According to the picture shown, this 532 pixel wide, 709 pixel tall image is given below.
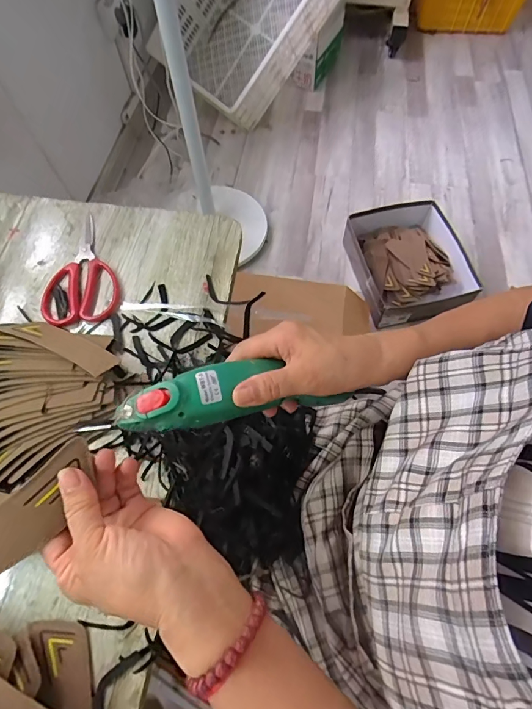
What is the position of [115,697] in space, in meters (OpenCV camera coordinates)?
(-0.129, 0.294, 0.372)

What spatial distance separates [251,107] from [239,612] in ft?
5.126

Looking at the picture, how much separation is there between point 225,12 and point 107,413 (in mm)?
1788

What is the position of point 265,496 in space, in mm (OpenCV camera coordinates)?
(0, 140, 410)

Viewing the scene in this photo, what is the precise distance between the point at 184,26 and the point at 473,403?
191.7cm

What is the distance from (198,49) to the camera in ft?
5.173

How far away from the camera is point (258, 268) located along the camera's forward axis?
1.224 meters

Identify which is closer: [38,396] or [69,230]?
[38,396]

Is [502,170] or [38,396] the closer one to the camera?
[38,396]

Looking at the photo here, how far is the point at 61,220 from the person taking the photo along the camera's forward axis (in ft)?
1.994

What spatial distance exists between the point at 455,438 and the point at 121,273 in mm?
478

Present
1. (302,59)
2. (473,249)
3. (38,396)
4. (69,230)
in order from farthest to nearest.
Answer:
1. (302,59)
2. (473,249)
3. (69,230)
4. (38,396)

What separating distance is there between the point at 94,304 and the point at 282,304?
59.4cm

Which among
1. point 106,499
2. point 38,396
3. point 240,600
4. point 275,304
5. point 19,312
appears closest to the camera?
point 240,600

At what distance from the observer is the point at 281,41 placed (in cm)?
132.4

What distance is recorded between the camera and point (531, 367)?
9.19 inches

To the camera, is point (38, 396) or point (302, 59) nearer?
point (38, 396)

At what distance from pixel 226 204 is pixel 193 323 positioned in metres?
0.947

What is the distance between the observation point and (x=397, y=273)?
108.9 cm

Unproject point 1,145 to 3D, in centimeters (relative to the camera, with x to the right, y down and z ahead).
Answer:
(-67.7, -53.9, 100.4)

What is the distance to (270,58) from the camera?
135.9 cm

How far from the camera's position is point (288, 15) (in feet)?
4.634

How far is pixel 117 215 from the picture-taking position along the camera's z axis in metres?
0.606
